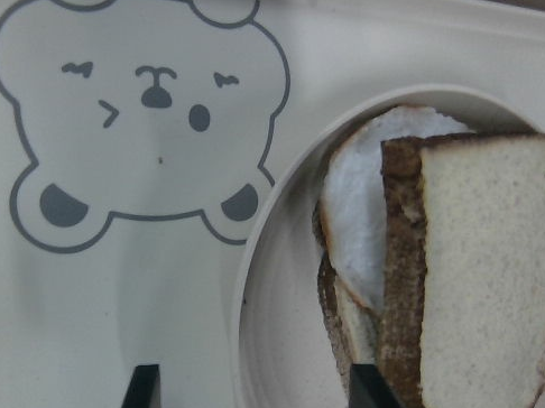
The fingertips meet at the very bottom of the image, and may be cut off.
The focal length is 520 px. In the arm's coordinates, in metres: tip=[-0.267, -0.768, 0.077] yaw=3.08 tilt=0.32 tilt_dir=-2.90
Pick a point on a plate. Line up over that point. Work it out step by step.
Plate: pixel (288, 387)
Where the gripper would land: (212, 353)
Offset right in the picture: about 0.032 m
Offset up in the picture: about -0.016 m
Picture right, in the arm's axes = (cos(yaw), sin(yaw)) = (cos(3.08), sin(3.08)) = (-0.998, 0.062)
Picture up, in the arm's axes = (-sin(yaw), cos(yaw)) = (-0.062, -0.998)
Move = offset right * picture right + offset up * picture up = 0.032 * (-0.998, 0.062) + (-0.016) * (-0.062, -0.998) = (-0.031, 0.018) m
New position = tip + move = (-0.267, -0.768) + (-0.031, 0.018) = (-0.298, -0.750) m
Distance to move = sqrt((-0.031)^2 + 0.018^2) = 0.036 m
Lined up before moving (within 0.02 m)? 0.036 >= 0.02, so no
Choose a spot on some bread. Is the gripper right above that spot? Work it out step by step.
Bread: pixel (477, 328)
Where the gripper would land: (212, 353)
Offset right in the picture: about 0.094 m
Offset up in the picture: about 0.010 m
Picture right, in the arm's axes = (cos(yaw), sin(yaw)) = (cos(3.08), sin(3.08)) = (-0.998, 0.062)
Picture up, in the arm's axes = (-sin(yaw), cos(yaw)) = (-0.062, -0.998)
Move = offset right * picture right + offset up * picture up = 0.094 * (-0.998, 0.062) + 0.010 * (-0.062, -0.998) = (-0.094, -0.004) m
New position = tip + move = (-0.267, -0.768) + (-0.094, -0.004) = (-0.361, -0.772) m
Distance to move = sqrt((-0.094)^2 + (-0.004)^2) = 0.094 m
Lined up (within 0.02 m)? 0.094 >= 0.02, so no
